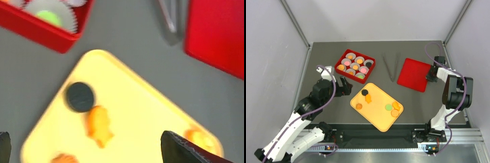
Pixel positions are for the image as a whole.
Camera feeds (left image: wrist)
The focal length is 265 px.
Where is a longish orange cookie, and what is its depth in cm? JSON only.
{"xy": [100, 124], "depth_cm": 38.8}
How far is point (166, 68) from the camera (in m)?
0.477
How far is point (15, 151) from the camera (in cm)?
35.5
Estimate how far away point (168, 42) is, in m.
0.490
